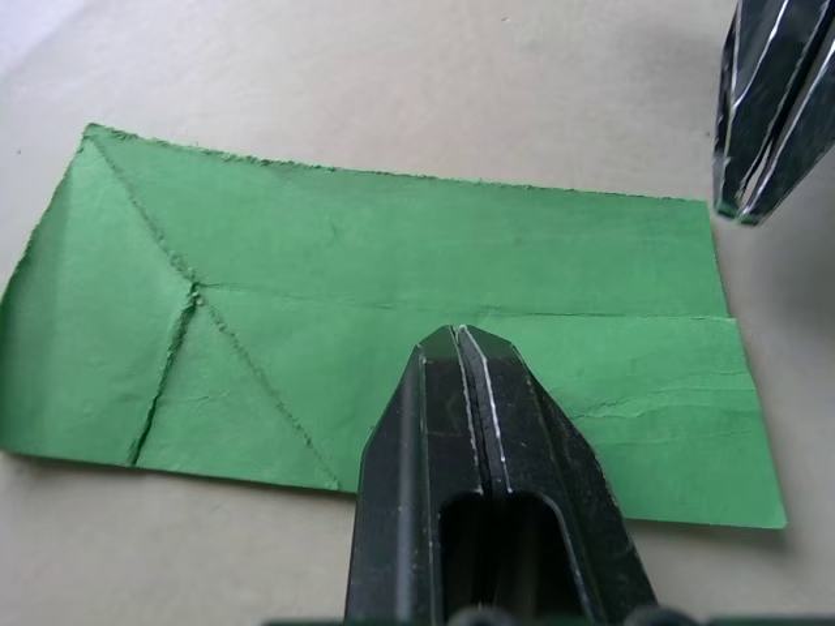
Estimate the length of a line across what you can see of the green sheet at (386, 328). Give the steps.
Real size: about 15.9 cm
Edges: (10, 283), (747, 372)
Size in the image = sqrt((747 - 10)^2 + (372 - 283)^2) = 742 px
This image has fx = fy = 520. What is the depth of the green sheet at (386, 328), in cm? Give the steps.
Depth = focal length * real size / size in the image = 520 * 15.9 / 742 = 11.1 cm
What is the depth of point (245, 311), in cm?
10.5
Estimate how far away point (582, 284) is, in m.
0.12
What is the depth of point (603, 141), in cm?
13.8
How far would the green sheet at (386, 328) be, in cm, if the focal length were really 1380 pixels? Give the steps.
Depth = focal length * real size / size in the image = 1380 * 15.9 / 742 = 29.6 cm
